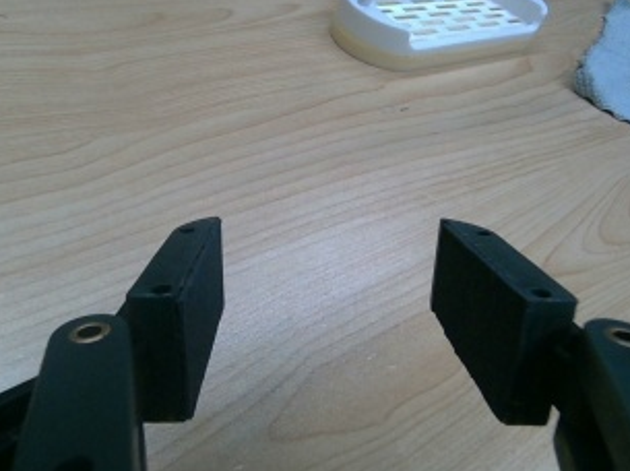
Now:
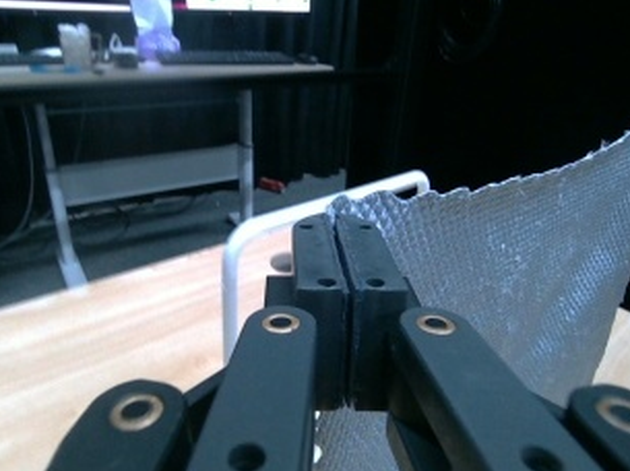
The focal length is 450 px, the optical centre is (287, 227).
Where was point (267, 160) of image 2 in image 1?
out of view
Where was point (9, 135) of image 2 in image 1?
out of view
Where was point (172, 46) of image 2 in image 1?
out of view
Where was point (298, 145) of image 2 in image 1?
out of view
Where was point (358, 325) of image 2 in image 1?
on the gripper
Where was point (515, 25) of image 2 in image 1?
out of view
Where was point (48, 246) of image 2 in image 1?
out of view
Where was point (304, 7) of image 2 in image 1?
out of view
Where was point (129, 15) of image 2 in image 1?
out of view
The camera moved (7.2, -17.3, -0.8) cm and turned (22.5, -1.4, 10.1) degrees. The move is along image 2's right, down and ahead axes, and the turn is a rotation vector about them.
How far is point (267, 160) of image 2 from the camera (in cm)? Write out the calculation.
Same point in image 1: out of view, so can't triangulate
Depth ≈ 239.6 cm
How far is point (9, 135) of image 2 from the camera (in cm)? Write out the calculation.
Same point in image 1: out of view, so can't triangulate
Depth ≈ 167.5 cm
